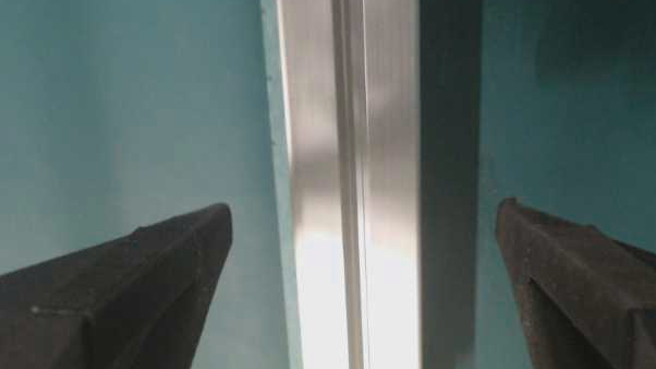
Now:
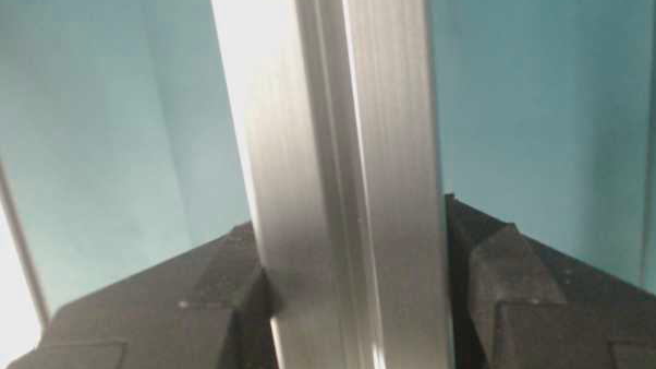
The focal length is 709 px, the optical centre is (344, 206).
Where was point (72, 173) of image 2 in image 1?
out of view
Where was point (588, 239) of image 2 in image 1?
out of view
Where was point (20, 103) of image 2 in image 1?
out of view
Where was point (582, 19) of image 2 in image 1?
out of view
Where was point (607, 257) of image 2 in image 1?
out of view
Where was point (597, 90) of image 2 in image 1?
out of view
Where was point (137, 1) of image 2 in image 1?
out of view
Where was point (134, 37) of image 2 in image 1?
out of view
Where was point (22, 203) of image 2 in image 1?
out of view
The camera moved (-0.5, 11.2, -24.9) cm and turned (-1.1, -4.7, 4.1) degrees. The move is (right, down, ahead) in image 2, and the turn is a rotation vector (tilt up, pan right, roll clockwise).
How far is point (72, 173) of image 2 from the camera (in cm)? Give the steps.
Same point in image 1: out of view, so can't triangulate
Depth by eye ≈ 51.3 cm
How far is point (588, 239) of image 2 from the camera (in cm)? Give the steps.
Same point in image 1: out of view, so can't triangulate
Depth by eye ≈ 49.8 cm
